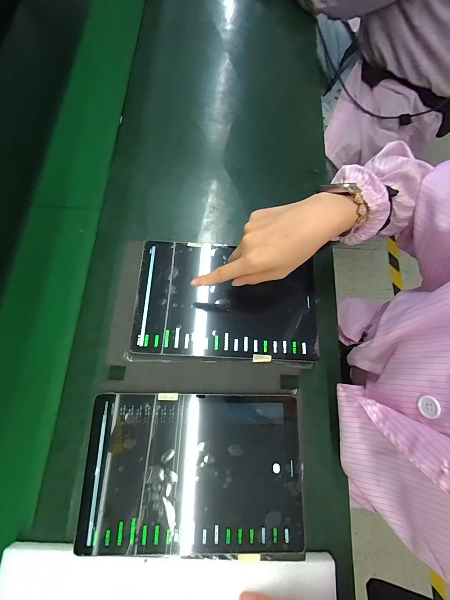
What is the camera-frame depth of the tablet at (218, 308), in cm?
39.5
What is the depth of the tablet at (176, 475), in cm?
32.8
